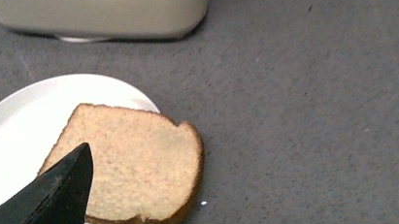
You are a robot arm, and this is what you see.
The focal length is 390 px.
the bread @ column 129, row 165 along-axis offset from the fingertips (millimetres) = 159
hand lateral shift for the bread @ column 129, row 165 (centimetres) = 7.6 to the left
